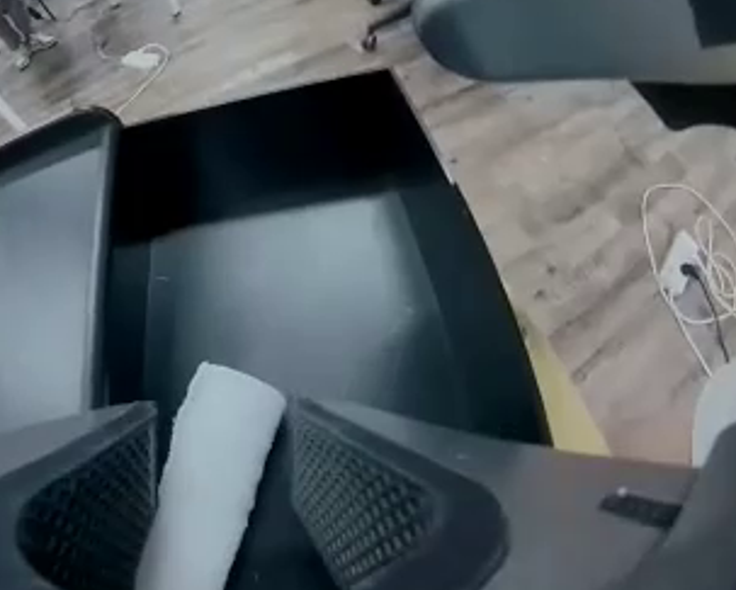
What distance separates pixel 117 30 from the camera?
1463 millimetres

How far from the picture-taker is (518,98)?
128.0 centimetres

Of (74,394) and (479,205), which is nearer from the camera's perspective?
(74,394)

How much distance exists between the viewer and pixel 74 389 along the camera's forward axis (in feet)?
0.270

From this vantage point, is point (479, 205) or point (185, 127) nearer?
point (185, 127)

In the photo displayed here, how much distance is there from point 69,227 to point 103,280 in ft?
0.094

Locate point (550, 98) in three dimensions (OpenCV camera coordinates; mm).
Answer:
(719, -678, 1289)

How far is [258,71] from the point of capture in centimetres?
129.4

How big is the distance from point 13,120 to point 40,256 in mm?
1788

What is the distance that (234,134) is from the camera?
14.8cm

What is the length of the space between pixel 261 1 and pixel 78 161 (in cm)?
209.0

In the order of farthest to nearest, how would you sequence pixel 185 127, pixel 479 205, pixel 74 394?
pixel 479 205, pixel 185 127, pixel 74 394

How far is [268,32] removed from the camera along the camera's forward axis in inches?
55.42

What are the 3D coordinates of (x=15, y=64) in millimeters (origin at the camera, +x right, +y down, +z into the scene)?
(-2187, -1504, 1330)

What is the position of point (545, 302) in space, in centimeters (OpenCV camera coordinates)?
(47.1, 2.8, 102.4)

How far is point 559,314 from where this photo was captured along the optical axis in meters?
1.022

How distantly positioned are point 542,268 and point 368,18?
1301 millimetres

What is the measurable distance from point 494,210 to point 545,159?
293 mm

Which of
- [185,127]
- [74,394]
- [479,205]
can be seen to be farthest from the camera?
[479,205]

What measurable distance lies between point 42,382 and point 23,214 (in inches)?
2.96

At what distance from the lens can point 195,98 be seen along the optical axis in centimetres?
122.9

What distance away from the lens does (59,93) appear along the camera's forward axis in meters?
1.241
